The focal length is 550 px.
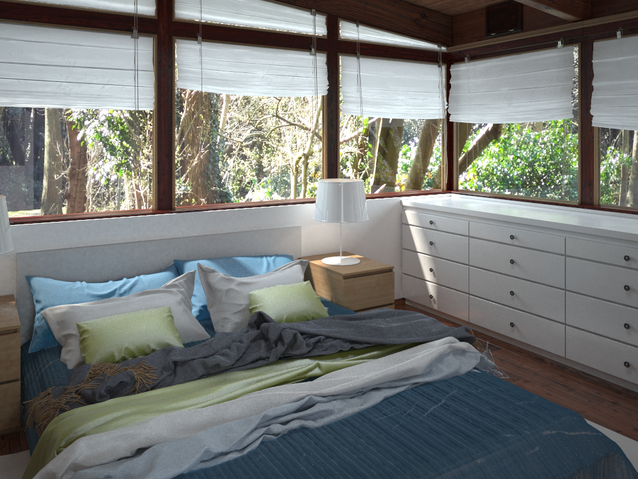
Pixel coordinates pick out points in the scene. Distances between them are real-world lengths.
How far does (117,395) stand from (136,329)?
0.46m

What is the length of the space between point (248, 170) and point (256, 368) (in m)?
1.83

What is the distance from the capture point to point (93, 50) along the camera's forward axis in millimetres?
3334

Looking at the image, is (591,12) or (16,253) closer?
(16,253)

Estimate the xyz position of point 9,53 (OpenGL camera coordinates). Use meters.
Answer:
(-1.83, 1.08, -3.10)

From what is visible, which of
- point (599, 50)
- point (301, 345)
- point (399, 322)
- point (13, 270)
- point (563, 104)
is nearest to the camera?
point (301, 345)

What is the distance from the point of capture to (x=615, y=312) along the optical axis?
10.6ft

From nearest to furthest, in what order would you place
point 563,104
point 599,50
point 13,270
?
point 13,270 < point 599,50 < point 563,104

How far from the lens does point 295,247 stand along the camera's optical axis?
164 inches

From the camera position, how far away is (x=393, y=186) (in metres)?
4.81

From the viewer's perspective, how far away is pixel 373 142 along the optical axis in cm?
462

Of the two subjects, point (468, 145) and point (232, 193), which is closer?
point (232, 193)

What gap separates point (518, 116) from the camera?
4.32 meters

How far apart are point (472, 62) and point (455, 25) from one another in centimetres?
54

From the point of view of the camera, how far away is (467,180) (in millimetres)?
4978

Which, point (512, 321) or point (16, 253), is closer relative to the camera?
point (16, 253)

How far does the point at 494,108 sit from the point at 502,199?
759 millimetres

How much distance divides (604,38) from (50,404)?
3.95 metres

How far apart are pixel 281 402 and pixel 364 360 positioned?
568 mm

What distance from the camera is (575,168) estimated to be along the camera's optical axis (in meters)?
4.05

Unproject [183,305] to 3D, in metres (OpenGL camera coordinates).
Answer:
(-0.76, -0.36, -3.18)

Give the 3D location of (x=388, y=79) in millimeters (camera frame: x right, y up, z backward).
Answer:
(605, 1364, -4583)

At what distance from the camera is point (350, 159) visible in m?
4.53
